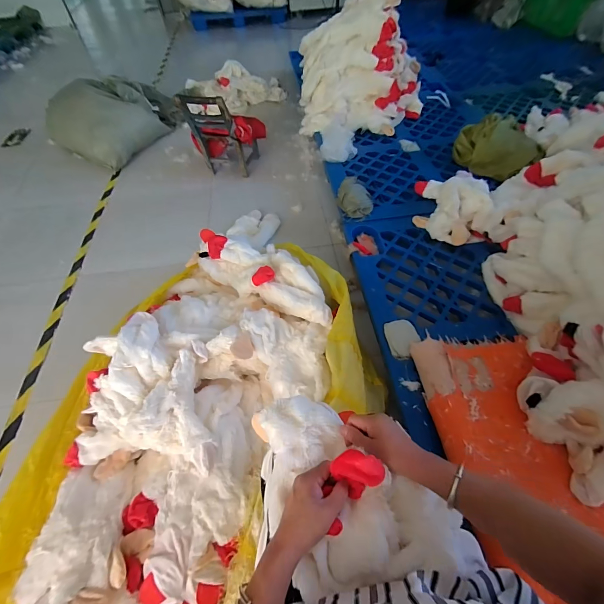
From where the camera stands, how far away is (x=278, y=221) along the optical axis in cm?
156.0

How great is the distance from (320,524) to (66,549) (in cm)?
66.7

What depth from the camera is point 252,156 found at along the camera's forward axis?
78.86 inches

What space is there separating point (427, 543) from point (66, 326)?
56.40 inches

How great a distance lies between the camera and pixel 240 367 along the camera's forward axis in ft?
3.266

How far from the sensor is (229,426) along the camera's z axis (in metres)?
0.869

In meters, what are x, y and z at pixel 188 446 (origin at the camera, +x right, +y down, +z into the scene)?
(-0.285, 0.363, 0.806)

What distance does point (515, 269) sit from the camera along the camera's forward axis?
1.058 metres

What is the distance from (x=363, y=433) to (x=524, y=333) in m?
0.788

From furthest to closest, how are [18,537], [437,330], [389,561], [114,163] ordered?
[114,163] → [437,330] → [18,537] → [389,561]

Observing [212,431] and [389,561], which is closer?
[389,561]

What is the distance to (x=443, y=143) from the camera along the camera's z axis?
6.001 feet

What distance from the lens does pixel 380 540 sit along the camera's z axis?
431mm

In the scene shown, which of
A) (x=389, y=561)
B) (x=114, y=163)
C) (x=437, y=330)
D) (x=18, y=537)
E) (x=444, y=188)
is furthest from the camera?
(x=114, y=163)

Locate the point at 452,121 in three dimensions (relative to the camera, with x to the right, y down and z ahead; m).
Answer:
(0.944, -1.136, 2.011)

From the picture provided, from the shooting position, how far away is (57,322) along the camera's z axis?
129.4cm

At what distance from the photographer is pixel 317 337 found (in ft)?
3.290

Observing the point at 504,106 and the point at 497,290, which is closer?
the point at 497,290

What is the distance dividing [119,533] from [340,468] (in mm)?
639

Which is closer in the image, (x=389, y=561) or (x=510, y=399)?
(x=389, y=561)

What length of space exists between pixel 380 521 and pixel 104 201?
202.4 centimetres

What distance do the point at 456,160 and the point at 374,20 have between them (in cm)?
96.3

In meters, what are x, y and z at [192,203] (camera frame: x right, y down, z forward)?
(-0.610, -0.549, 1.792)
